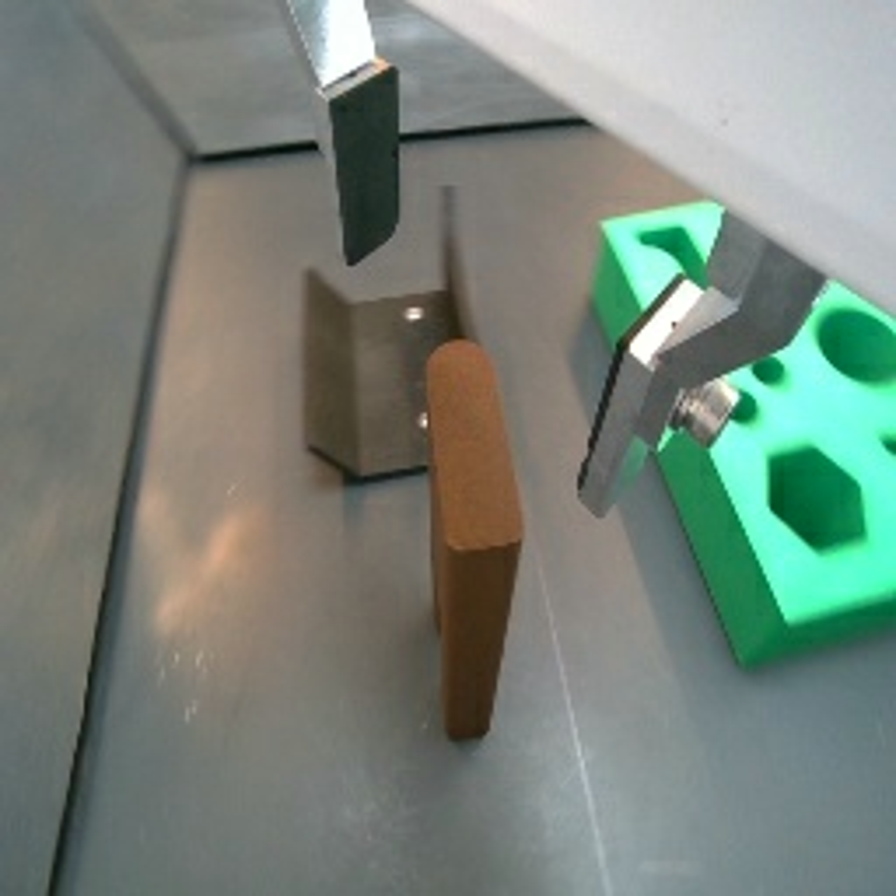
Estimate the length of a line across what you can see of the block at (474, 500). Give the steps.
True size ≈ 15.5 cm
Endpoints: (470, 344), (481, 736)
Size in the image = sqrt((481 - 470)^2 + (736 - 344)^2) = 392 px
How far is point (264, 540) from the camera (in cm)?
33.1
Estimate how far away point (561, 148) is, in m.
0.514
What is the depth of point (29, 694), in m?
0.264
